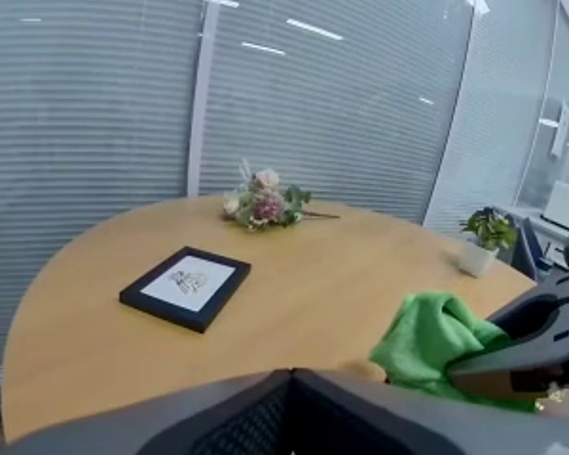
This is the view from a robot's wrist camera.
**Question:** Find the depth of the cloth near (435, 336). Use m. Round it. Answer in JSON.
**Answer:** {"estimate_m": 0.18}

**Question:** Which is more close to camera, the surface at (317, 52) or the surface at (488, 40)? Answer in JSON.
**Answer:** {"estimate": "surface at (317, 52)"}

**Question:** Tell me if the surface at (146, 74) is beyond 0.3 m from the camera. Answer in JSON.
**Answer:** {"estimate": true}

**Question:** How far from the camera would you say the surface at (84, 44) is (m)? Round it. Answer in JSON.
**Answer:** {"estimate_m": 0.55}

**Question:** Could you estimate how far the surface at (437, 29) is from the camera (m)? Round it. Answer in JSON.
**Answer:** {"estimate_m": 0.95}

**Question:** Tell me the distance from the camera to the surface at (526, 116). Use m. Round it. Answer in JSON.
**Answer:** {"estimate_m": 1.48}

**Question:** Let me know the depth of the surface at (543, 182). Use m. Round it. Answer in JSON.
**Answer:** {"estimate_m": 1.97}

